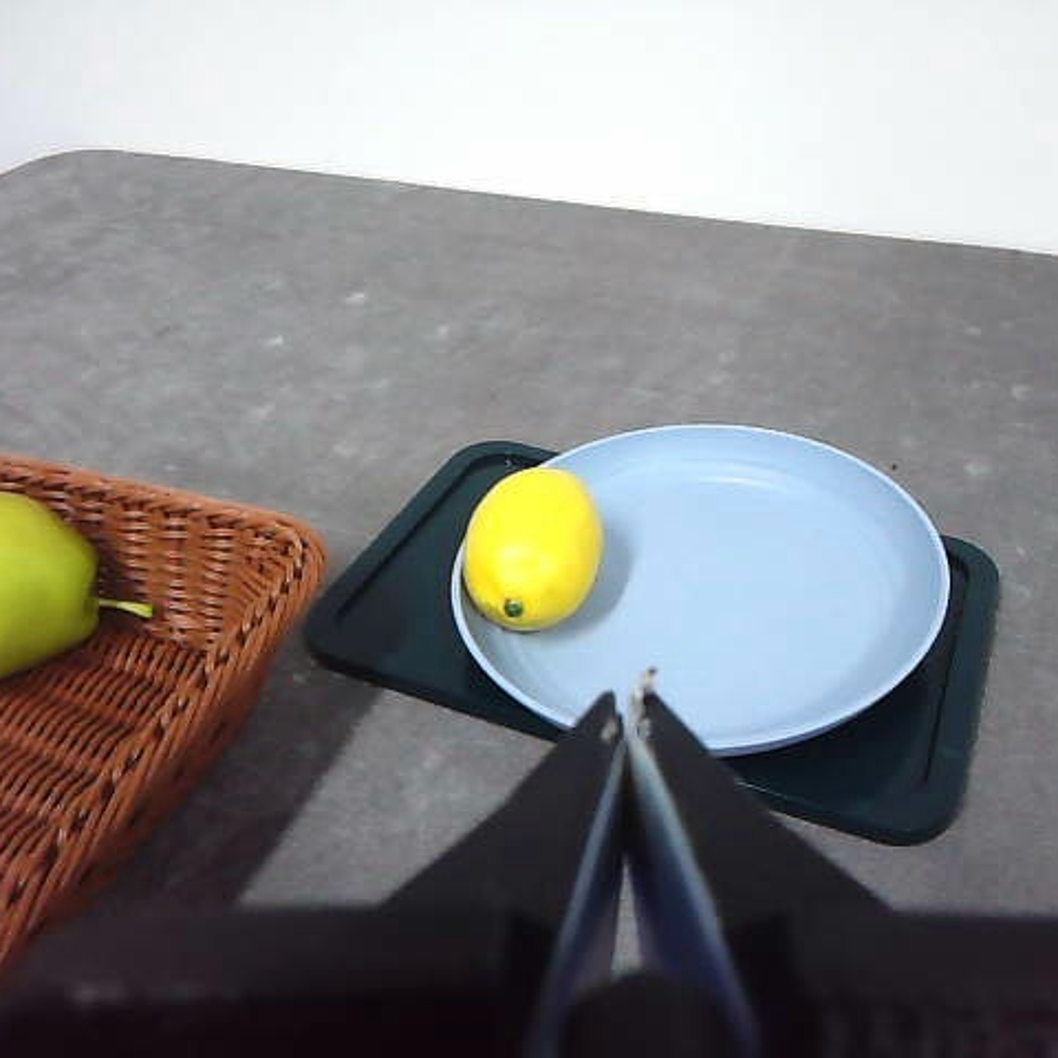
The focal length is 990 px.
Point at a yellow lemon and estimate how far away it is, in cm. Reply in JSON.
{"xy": [532, 547], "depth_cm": 37.6}
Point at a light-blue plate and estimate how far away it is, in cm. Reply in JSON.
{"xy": [787, 574], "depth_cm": 42.4}
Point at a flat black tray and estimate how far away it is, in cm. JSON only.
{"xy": [907, 774], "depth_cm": 35.1}
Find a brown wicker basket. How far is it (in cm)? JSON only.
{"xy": [170, 640], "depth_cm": 40.5}
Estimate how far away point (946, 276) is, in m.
0.671
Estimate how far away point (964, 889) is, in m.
0.323
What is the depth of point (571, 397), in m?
0.566
